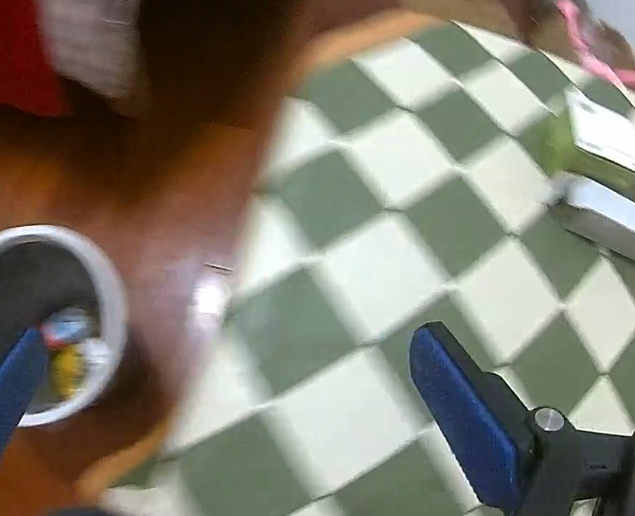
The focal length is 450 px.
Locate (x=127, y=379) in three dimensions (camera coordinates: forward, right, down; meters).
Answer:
(0.666, -0.303, 0.211)

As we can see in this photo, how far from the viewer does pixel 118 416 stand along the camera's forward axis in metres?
0.64

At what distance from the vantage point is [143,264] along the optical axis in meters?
0.75

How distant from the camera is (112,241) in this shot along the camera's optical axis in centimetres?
75.5

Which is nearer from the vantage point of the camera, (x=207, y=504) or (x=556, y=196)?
(x=207, y=504)

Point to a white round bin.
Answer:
(29, 323)

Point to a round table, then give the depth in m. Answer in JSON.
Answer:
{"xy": [474, 283], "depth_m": 0.331}

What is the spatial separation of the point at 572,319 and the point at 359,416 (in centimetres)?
19.8

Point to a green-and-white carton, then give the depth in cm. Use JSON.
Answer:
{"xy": [598, 138], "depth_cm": 33.1}

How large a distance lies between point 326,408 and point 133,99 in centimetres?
76.6

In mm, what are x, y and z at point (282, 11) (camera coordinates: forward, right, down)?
(1058, -72, -658)

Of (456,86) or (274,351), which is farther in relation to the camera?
(456,86)

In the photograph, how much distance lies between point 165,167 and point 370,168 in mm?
593

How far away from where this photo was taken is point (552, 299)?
334 mm

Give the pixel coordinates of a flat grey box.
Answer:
[609,219]

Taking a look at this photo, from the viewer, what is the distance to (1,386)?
77 mm

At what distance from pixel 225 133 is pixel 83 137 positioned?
31.7 centimetres

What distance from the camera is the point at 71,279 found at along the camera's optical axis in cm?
55.9

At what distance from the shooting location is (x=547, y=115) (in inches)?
16.40

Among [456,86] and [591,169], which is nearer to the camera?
[591,169]

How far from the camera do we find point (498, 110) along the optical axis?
1.337 ft
